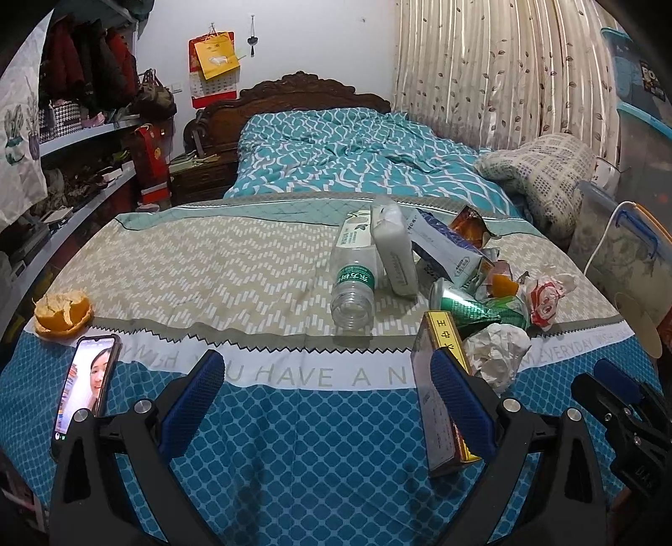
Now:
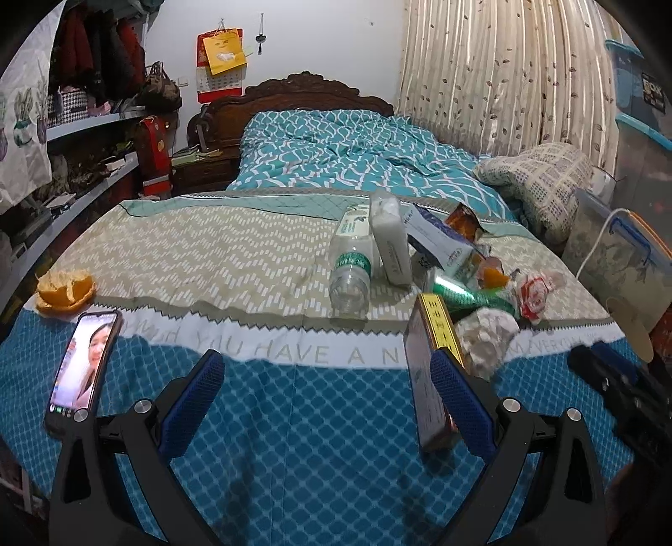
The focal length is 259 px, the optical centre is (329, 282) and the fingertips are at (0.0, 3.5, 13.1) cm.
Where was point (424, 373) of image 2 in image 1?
[433, 395]
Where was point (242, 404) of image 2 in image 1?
[245, 434]
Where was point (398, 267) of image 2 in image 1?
[403, 278]
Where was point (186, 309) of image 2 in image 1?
[184, 331]
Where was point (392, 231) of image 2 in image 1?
[395, 241]
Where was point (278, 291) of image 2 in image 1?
[278, 308]
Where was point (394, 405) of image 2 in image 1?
[401, 428]
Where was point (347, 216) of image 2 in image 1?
[347, 224]
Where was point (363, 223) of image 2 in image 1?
[364, 232]
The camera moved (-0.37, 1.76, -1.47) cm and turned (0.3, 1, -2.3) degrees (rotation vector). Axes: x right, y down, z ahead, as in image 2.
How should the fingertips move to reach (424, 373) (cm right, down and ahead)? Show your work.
Same point in image 1: (433, 395)
Lens distortion: too large to triangulate
Depth ≈ 17.7 cm
Right of the camera ≈ 7.2 cm
Down from the camera ≈ 6.9 cm
From the fingertips = (right, down, depth) − fingertips = (7.2, 6.9, 17.7) − (0.0, 3.5, 13.1) = (7.2, 3.4, 4.6) cm
Between the fingers? no
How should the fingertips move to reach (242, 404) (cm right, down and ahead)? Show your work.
Same point in image 1: (245, 434)
Lens distortion: too large to triangulate
Depth ≈ 17.6 cm
Right of the camera ≈ -6.7 cm
Down from the camera ≈ 9.4 cm
From the fingertips = (right, down, depth) − fingertips = (-6.7, 9.4, 17.6) − (0.0, 3.5, 13.1) = (-6.7, 5.9, 4.5) cm
Between the fingers? no
